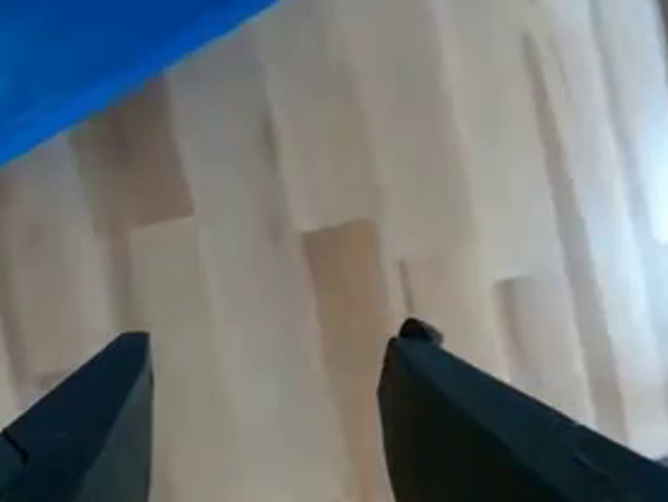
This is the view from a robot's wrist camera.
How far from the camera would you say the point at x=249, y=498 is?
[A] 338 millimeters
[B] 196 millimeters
[A]
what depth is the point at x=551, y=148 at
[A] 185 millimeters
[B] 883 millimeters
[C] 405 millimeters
[C]
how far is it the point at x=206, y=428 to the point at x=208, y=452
10 millimeters
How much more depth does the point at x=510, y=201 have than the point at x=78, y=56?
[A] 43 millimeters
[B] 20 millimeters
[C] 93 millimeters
[C]
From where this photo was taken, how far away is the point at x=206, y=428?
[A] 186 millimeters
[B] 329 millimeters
[B]
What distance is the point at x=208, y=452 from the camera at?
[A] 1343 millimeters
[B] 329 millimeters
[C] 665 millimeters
[B]
